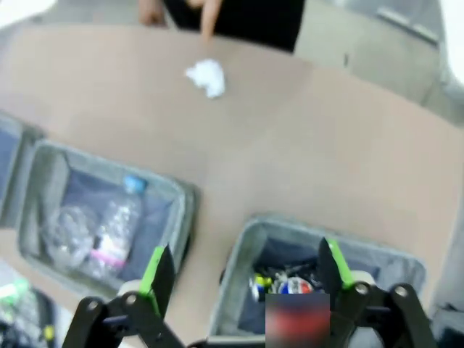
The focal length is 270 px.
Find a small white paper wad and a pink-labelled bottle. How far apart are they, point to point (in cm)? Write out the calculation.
Small white paper wad: at (206, 76), depth ~ 40.9 cm
Pink-labelled bottle: at (115, 232), depth ~ 37.3 cm
Difference across the image ~ 28.2 cm
Depth difference = 40.9 - 37.3 = 3.6 cm
Total distance = sqrt(difference across the image**2 + depth difference**2) = sqrt(28.2**2 + 3.6**2) = 28.4 cm
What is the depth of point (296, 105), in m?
0.418
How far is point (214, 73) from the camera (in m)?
0.407
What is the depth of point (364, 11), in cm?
136.4
